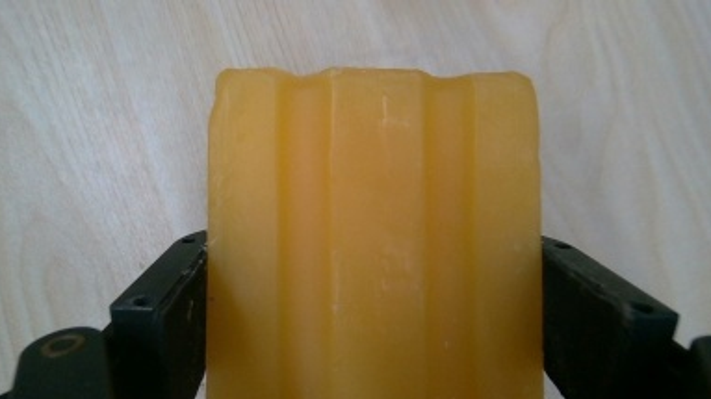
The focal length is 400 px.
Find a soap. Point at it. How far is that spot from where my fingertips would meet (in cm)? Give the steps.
Where the fingertips would meet: pixel (359, 253), depth ≈ 11.2 cm
Soap: pixel (377, 258), depth ≈ 7.6 cm
Forward = object depth − fingertip depth = 7.6 − 11.2 = -3.6 cm
Right of the fingertips ≈ 0.1 cm
Down from the fingertips ≈ -0.2 cm
Total distance = √(forward² + right² + down²) = √((-3.6)² + 0.1² + (-0.2)²) = 3.6 cm
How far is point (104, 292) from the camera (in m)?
0.118
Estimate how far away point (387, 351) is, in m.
0.077
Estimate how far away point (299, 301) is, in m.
0.078
